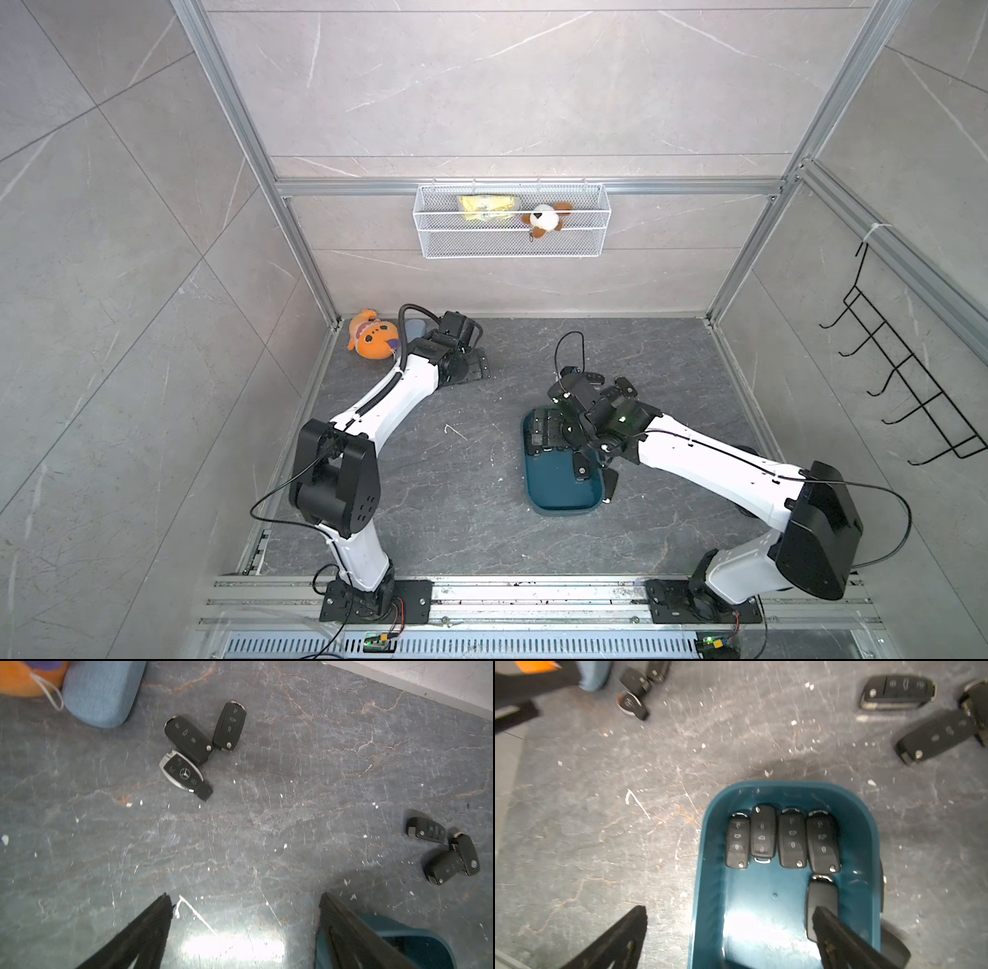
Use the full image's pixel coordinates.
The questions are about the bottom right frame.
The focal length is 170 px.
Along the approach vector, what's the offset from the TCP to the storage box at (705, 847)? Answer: 3.8 inches.
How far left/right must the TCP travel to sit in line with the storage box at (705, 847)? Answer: Looks like 1.2 inches left.
